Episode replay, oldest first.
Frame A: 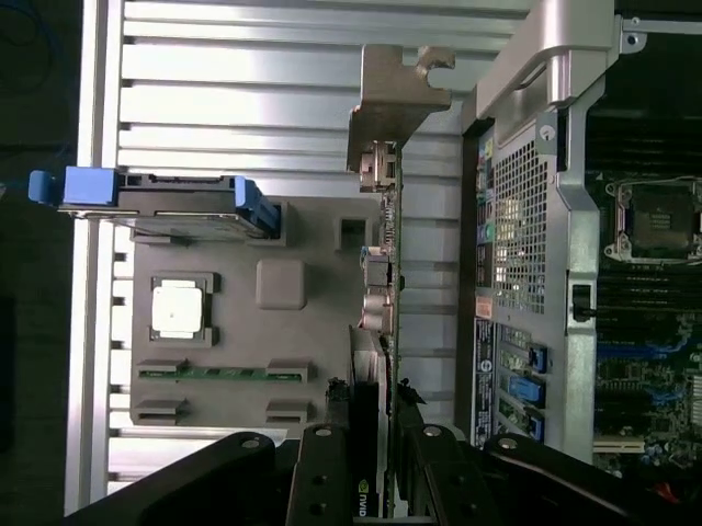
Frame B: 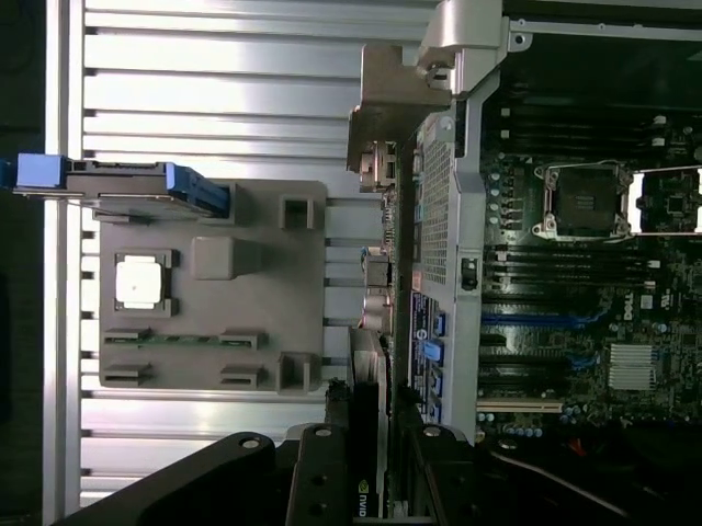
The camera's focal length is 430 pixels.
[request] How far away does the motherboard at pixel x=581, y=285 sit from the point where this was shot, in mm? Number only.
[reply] 416
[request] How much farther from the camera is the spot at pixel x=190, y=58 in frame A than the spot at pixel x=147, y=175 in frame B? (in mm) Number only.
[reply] 125
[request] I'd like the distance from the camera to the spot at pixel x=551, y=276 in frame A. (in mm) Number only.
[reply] 248
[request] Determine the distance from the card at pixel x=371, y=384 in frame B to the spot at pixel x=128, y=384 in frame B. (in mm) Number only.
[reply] 347
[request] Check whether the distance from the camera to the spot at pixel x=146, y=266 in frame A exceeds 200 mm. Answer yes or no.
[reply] Yes
